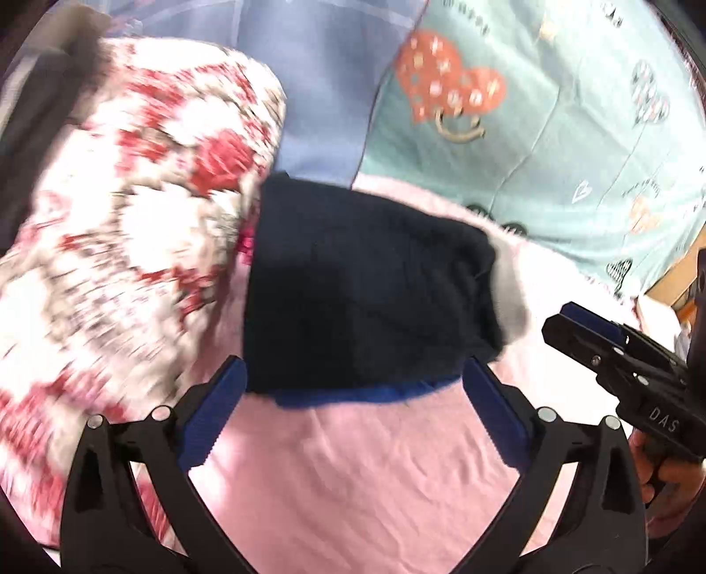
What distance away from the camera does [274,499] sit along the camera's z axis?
15.9 centimetres

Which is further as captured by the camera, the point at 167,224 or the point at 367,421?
the point at 367,421

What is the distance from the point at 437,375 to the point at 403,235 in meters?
0.113

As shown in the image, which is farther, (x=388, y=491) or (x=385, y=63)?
(x=385, y=63)

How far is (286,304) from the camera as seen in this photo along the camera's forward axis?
0.605 ft

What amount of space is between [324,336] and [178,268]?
4.25 inches

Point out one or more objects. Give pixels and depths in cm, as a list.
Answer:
- folded pants [362,286]: 19.6 cm
- pink blanket [353,477]: 18.8 cm
- bulky red-and-white floral quilt [133,229]: 11.6 cm
- red heart [445,84]: 26.0 cm

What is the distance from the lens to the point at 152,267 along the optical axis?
126mm

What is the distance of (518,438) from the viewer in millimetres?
60

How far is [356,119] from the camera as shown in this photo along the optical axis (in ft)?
0.898

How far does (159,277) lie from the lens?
129mm

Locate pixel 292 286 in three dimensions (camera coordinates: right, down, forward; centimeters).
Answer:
(-4.2, 0.3, 18.8)

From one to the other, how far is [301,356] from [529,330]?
1.113ft

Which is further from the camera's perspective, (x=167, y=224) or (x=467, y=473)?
(x=467, y=473)

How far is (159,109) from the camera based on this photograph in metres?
0.125

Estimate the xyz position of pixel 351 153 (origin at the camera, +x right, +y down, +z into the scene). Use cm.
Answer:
(-0.3, -15.5, 30.1)

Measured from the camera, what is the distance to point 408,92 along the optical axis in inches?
11.20
